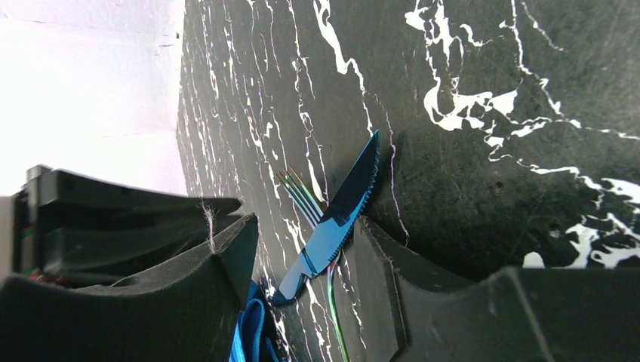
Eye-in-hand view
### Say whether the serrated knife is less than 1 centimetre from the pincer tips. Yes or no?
no

